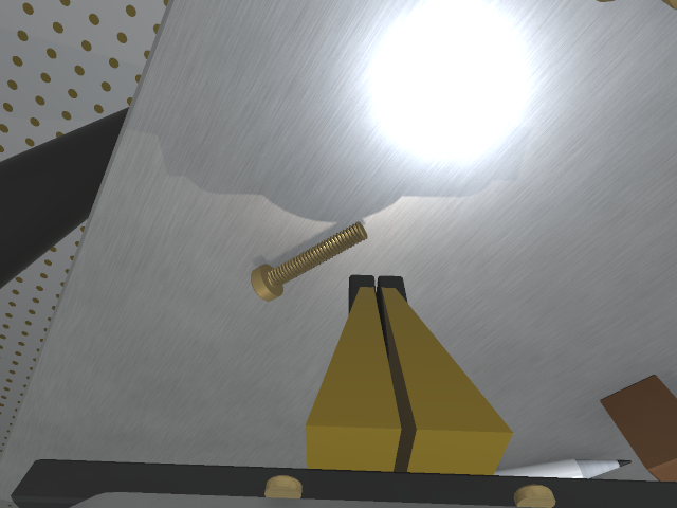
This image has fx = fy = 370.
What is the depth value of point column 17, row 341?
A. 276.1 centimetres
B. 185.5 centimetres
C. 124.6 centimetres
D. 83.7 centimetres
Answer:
C
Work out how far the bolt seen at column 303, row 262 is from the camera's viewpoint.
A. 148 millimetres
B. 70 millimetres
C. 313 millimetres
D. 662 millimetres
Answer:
A
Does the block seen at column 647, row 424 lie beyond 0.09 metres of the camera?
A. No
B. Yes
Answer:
B
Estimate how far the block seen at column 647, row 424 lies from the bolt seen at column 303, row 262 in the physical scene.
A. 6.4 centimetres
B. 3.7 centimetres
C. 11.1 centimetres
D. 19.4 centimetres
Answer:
D
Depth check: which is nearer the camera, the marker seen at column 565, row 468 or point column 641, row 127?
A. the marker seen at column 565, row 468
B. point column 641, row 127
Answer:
B
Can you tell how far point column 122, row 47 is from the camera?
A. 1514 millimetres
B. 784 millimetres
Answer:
B
